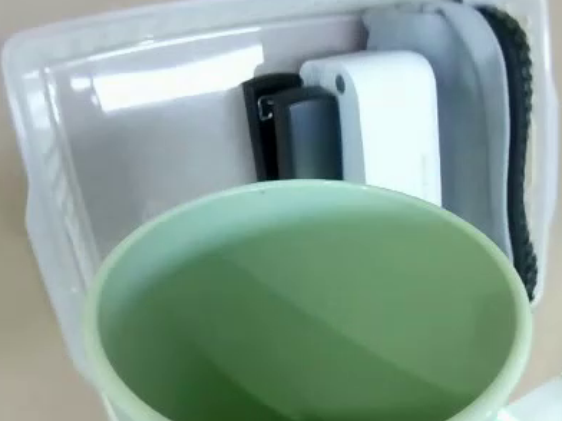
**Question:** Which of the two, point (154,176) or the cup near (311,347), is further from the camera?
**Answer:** Point (154,176)

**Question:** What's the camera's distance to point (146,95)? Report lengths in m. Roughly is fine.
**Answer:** 0.27m

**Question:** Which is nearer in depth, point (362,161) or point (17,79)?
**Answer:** Point (17,79)

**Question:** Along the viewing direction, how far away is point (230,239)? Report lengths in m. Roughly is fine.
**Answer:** 0.13m

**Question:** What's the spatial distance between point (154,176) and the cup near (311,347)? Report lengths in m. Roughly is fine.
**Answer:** 0.18m

